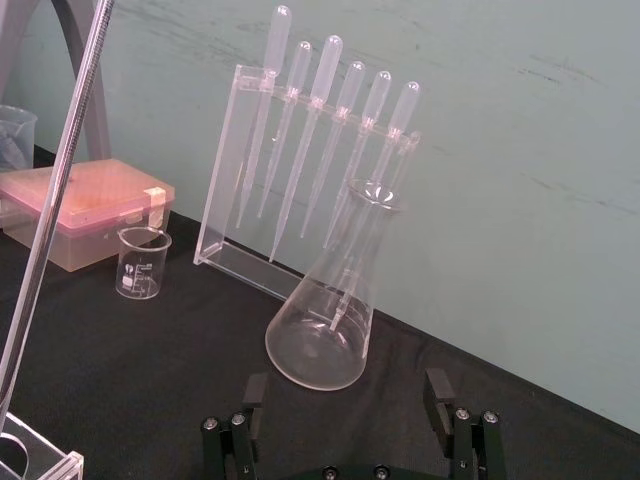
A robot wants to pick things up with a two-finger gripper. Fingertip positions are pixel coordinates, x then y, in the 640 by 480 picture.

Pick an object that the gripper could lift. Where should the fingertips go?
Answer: [[100, 264], [179, 271]]

